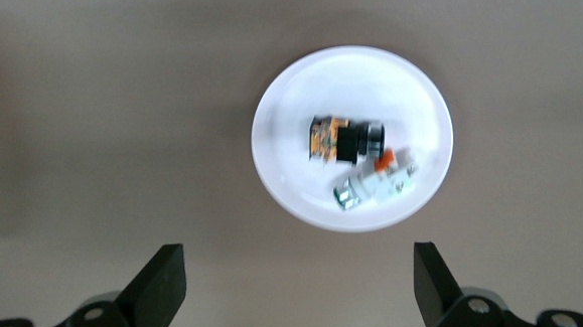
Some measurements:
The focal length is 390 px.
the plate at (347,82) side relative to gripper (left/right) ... right
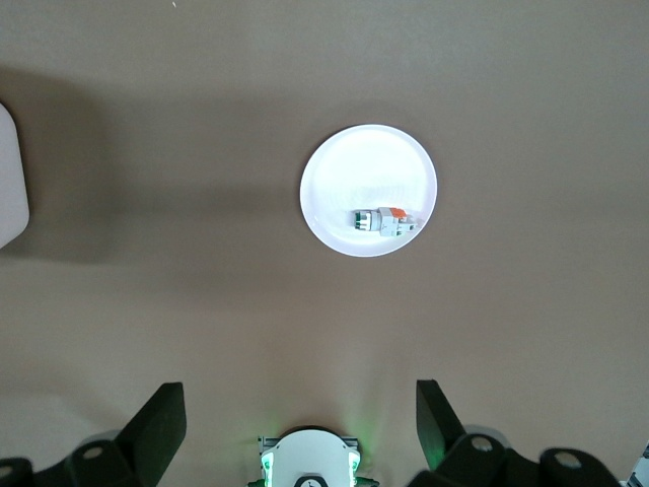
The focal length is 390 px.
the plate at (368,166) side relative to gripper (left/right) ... right
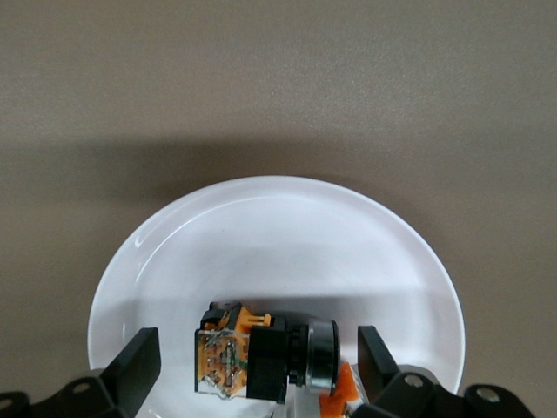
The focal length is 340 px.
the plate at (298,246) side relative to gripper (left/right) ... right
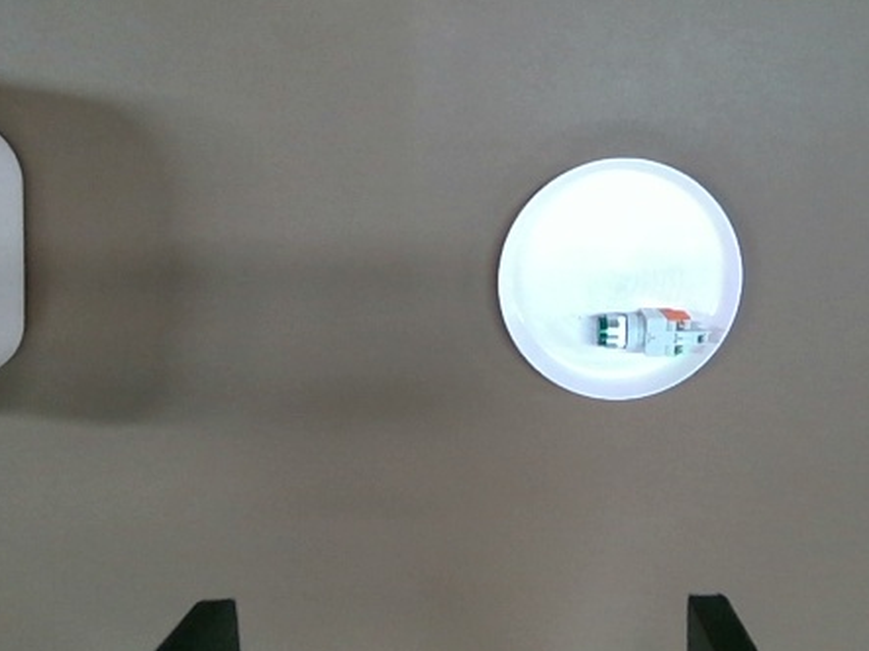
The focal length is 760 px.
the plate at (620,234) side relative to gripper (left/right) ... right
